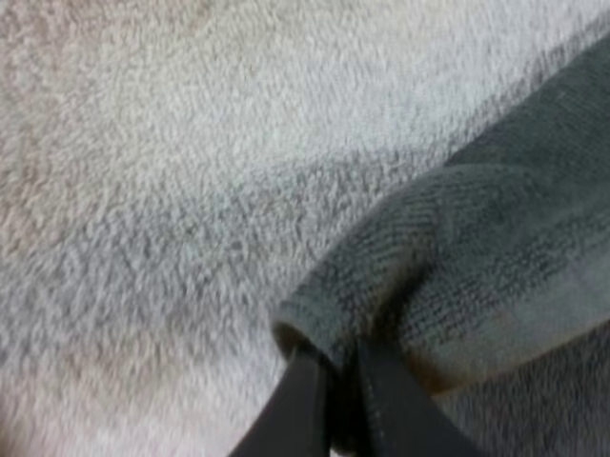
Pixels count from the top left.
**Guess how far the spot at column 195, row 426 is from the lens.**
186mm, roughly.

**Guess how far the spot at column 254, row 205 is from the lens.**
179mm, roughly.

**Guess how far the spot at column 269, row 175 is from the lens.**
179mm, roughly.

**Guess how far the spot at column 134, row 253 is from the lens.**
175mm, roughly.

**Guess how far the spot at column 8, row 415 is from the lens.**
175mm, roughly.

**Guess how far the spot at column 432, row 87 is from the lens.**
184mm, roughly.

